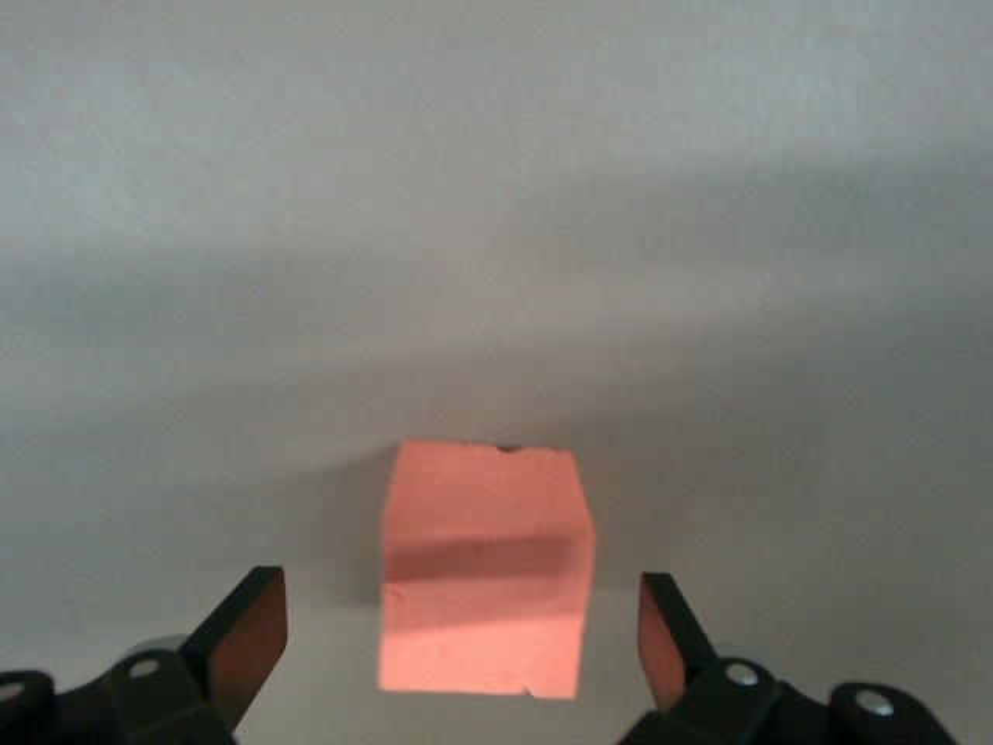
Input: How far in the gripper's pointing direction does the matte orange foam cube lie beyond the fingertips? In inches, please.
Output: 0.2 inches
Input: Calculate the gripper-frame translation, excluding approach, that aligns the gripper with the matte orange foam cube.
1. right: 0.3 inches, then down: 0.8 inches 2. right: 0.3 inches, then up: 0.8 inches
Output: 2. right: 0.3 inches, then up: 0.8 inches
